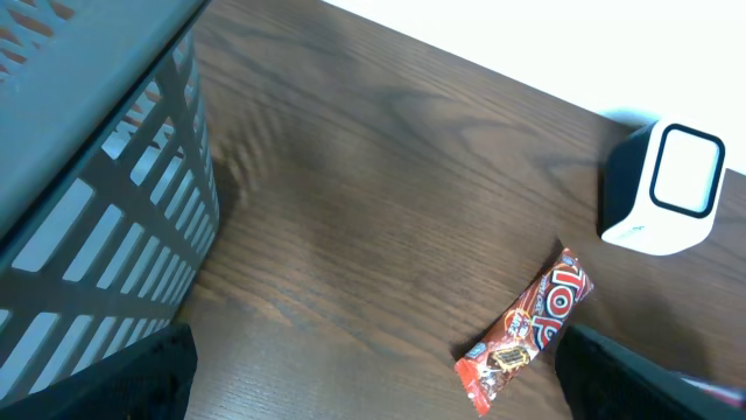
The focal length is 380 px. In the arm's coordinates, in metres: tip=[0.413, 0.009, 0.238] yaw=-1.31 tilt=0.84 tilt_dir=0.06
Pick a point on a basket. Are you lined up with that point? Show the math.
Basket: at (110, 196)
Going straight down, the gripper lands at: (308, 350)
Offset right in the image ≈ -0.088 m
Offset up in the image ≈ 0.050 m
Image right, in the arm's axes = (cos(yaw), sin(yaw)) = (cos(-1.31), sin(-1.31)) = (0.258, -0.966)
Image up, in the arm's axes = (-sin(yaw), cos(yaw)) = (0.966, 0.258)
Move = offset right · image right + offset up · image up = -0.088 · (0.258, -0.966) + 0.050 · (0.966, 0.258) = (0.026, 0.098) m
Goal = tip + move = (0.413, 0.009) + (0.026, 0.098) = (0.439, 0.107) m
Length of the move = √(0.026² + 0.098²) = 0.101 m
Lined up (within 0.02 m)? 0.101 ≥ 0.02, so no
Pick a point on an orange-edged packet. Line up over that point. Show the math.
Orange-edged packet: at (521, 333)
Going straight down, the gripper lands at: (308, 350)
Offset right in the image ≈ 0.189 m
Offset up in the image ≈ 0.017 m
Image right, in the arm's axes = (cos(yaw), sin(yaw)) = (cos(-1.31), sin(-1.31)) = (0.258, -0.966)
Image up, in the arm's axes = (-sin(yaw), cos(yaw)) = (0.966, 0.258)
Move = offset right · image right + offset up · image up = 0.189 · (0.258, -0.966) + 0.017 · (0.966, 0.258) = (0.065, -0.178) m
Goal = tip + move = (0.413, 0.009) + (0.065, -0.178) = (0.478, -0.169) m
Length of the move = √(0.065² + (-0.178)²) = 0.189 m
Already lined up (within 0.02 m)? 0.189 ≥ 0.02, so no
